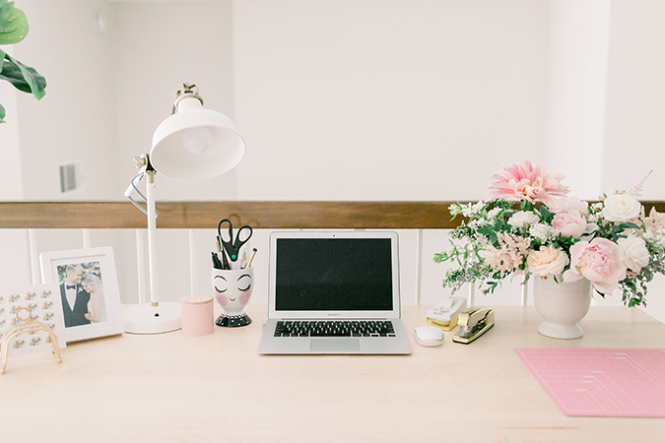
How far into the scene is point [522, 187], counting from the camera?
1.8 meters
How far into the scene is the white desk lamp, counting from the camera?
1.9 meters
How far into the scene is the framed photograph, counting from the camera?
1.9 meters
How far into the scene is the ceramic pencil cup, counting from the camera?
2.0 meters
